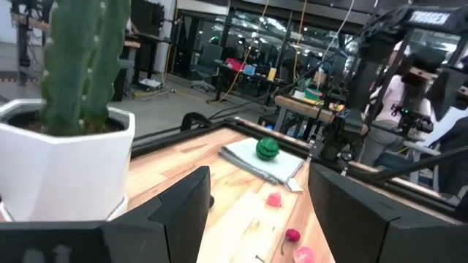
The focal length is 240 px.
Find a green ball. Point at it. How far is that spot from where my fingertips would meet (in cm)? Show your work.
Where the fingertips would meet: pixel (258, 175), depth ≈ 11.0 cm
Green ball: pixel (267, 149), depth ≈ 62.0 cm
Ahead = object depth − fingertip depth = 62.0 − 11.0 = 51.0 cm
Right of the fingertips ≈ 7.0 cm
Down from the fingertips ≈ 2.2 cm
Total distance = √(ahead² + right² + down²) = √(51.0² + 7.0² + 2.2²) = 51.5 cm
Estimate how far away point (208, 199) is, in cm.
10.1
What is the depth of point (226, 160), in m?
0.594
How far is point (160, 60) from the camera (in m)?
4.485
